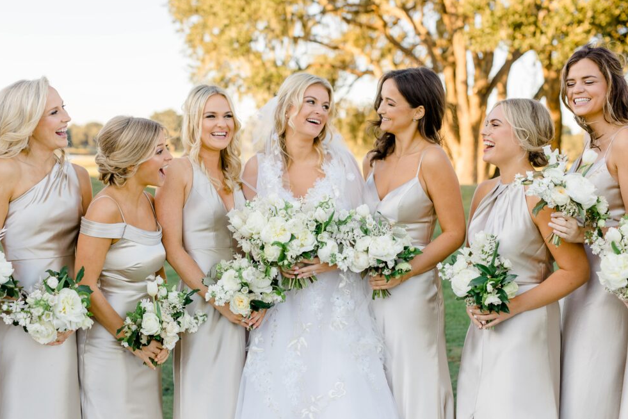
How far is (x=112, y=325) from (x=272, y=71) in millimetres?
16145

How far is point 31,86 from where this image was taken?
14.4 feet

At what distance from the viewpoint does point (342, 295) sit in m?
4.72

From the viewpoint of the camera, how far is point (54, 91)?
451 cm

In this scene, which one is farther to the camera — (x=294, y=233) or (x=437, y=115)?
(x=437, y=115)

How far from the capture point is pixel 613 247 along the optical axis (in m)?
3.86

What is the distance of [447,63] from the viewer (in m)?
22.0

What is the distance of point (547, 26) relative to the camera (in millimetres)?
16378

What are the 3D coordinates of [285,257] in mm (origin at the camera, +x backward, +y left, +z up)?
(-4279, 190, -321)

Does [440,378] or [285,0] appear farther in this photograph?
[285,0]

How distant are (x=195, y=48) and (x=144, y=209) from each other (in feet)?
61.2

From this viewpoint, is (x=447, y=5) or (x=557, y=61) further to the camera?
(x=447, y=5)

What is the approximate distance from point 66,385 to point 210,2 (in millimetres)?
18093

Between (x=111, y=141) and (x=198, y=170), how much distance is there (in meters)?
0.68

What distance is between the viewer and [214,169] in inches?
193

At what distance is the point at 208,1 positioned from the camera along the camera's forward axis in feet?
67.5

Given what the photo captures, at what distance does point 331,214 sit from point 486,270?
3.58ft

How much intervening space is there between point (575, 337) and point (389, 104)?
2186mm

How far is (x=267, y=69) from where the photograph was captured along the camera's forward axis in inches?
783

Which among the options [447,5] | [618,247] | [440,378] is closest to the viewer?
[618,247]

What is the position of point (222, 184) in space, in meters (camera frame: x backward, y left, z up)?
(-4.89, 0.70, 0.19)

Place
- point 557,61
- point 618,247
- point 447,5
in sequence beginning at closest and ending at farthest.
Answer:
1. point 618,247
2. point 557,61
3. point 447,5

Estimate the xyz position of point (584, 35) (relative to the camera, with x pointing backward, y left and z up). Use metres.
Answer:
(-16.07, -6.80, 4.38)
